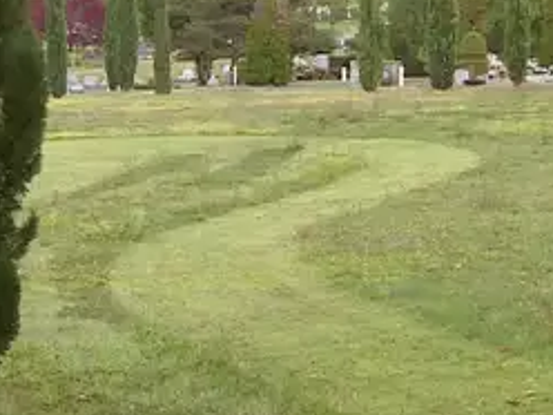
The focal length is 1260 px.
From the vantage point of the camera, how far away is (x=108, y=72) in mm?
51144

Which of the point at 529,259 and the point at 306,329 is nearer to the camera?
the point at 306,329

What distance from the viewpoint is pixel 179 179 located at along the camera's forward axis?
20.7 meters

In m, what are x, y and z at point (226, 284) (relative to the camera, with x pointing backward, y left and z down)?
(-12.22, 0.48, 0.74)

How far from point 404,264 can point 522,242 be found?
1606mm

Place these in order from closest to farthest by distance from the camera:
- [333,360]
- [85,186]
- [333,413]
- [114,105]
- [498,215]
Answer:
[333,413], [333,360], [498,215], [85,186], [114,105]

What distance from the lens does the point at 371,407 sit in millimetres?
7647

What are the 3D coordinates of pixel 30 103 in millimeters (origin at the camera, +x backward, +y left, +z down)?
(-6004, 1156, -487)

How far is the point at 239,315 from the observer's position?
423 inches

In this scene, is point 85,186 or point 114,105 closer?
point 85,186

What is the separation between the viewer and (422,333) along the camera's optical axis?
9.75 m

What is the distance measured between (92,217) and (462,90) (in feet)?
89.8

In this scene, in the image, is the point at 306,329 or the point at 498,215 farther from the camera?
the point at 498,215

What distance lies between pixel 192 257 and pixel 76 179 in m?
7.90

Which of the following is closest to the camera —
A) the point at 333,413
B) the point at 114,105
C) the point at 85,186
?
the point at 333,413

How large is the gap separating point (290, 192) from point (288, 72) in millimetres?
32256

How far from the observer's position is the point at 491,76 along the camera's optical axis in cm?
5078

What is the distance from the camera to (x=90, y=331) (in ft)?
34.2

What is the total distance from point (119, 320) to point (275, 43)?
39.8 metres

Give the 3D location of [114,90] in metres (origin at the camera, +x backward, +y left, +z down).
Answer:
(-51.38, 6.51, -4.72)

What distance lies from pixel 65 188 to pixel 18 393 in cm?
1195

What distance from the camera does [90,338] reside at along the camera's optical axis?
10.2 m

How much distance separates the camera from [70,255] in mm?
14196
